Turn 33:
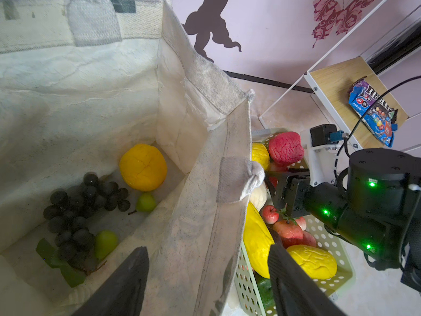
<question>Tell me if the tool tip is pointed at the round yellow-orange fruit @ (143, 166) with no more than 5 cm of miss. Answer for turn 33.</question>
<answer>no</answer>
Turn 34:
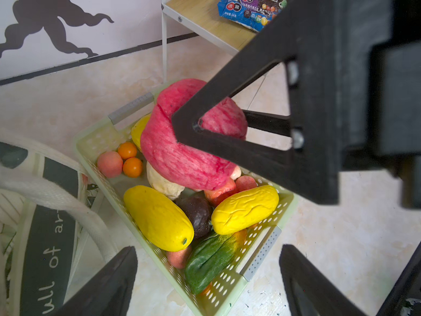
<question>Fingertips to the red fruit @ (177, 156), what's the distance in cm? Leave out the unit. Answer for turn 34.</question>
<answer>5.4</answer>
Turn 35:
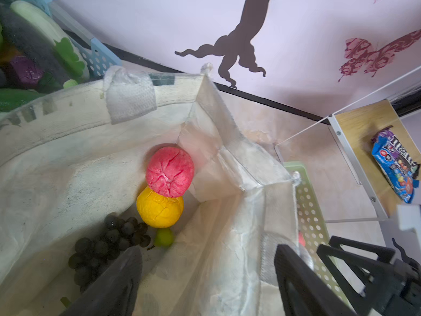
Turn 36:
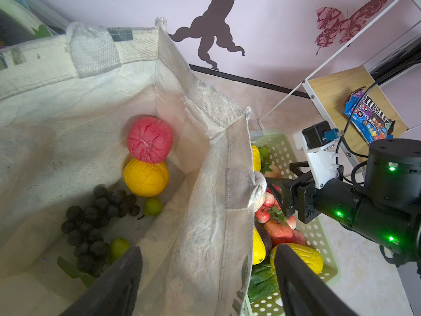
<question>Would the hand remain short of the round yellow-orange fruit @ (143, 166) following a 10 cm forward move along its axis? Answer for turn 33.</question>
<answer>yes</answer>
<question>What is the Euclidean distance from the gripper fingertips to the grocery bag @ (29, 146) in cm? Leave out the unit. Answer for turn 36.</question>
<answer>18.8</answer>
